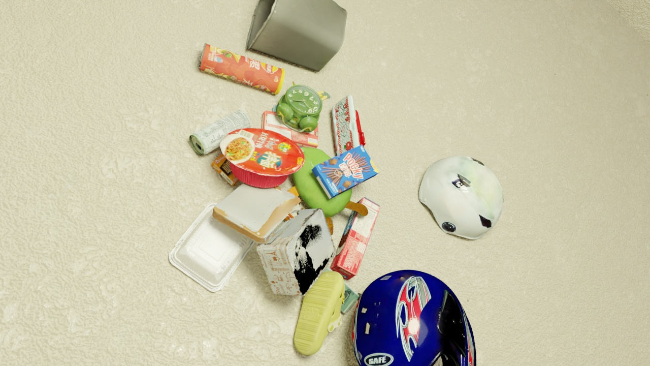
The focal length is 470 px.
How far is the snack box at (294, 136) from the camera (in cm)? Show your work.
Opposite edges: (262, 120), (318, 139)
Actual size ≈ 15.6 cm
Size in pixels = √((318 - 262)² + (139 - 120)²) = 59 px
Distance from the camera = focal length × actual size / size in pixels = 470 × 15.6 / 59 = 124.3 cm
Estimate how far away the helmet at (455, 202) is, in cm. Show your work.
Opposite edges: (418, 197), (503, 197)
Actual size ≈ 24.2 cm
Size in pixels = 503 - 418 = 85 px
Distance from the camera = focal length × actual size / size in pixels = 470 × 24.2 / 85 = 133.8 cm
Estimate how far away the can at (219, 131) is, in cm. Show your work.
Opposite edges: (192, 148), (246, 114)
Actual size ≈ 15.3 cm
Size in pixels = √((246 - 192)² + (148 - 114)²) = 64 px
Distance from the camera = focal length × actual size / size in pixels = 470 × 15.3 / 64 = 112.4 cm
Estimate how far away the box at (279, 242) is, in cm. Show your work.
Opposite edges: (240, 184), (316, 280)
Actual size ≈ 26.5 cm
Size in pixels = √((316 - 240)² + (280 - 184)²) = 122 px
Distance from the camera = focal length × actual size / size in pixels = 470 × 26.5 / 122 = 102.1 cm
